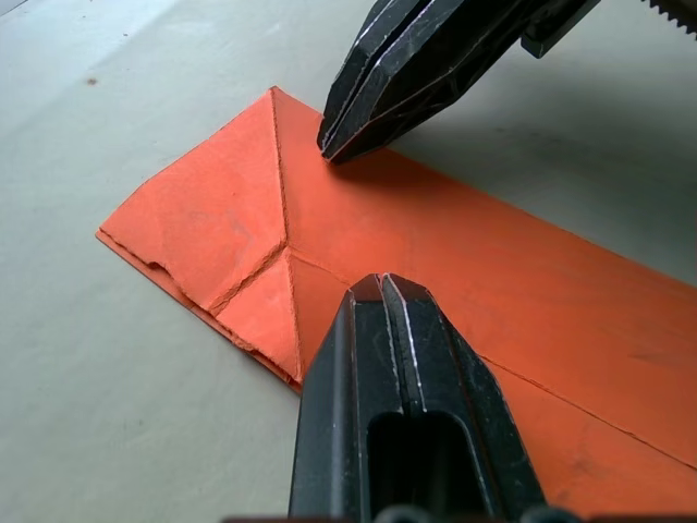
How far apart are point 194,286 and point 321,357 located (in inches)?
1.80

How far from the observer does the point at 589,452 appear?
83mm

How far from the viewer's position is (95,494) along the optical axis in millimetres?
82

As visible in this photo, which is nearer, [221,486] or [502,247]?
[221,486]

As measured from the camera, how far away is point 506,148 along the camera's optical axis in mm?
131

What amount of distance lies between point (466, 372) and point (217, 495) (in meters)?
0.054

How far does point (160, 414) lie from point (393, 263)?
0.062 meters

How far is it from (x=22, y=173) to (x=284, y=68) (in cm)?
8.9

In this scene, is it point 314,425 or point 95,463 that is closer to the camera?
point 314,425

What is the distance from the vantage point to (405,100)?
108 mm

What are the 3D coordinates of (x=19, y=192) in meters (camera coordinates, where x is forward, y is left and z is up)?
(0.122, 0.095, 0.019)

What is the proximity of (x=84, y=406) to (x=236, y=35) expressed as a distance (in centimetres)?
13.7

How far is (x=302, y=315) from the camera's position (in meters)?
0.096

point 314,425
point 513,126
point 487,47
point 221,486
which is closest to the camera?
point 314,425

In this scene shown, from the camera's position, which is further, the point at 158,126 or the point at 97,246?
the point at 158,126

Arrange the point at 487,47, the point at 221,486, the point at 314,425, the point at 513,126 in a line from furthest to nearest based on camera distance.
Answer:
the point at 513,126
the point at 487,47
the point at 221,486
the point at 314,425

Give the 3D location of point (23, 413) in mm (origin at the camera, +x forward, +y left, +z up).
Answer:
(90, 69, -33)

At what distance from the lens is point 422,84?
0.105 meters

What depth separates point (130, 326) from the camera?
10.0 cm

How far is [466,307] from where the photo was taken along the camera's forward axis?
0.330ft

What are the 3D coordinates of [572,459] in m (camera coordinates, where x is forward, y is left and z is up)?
(0.083, -0.044, -0.039)

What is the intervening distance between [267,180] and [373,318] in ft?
0.204

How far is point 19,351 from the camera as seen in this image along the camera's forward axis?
0.097 metres
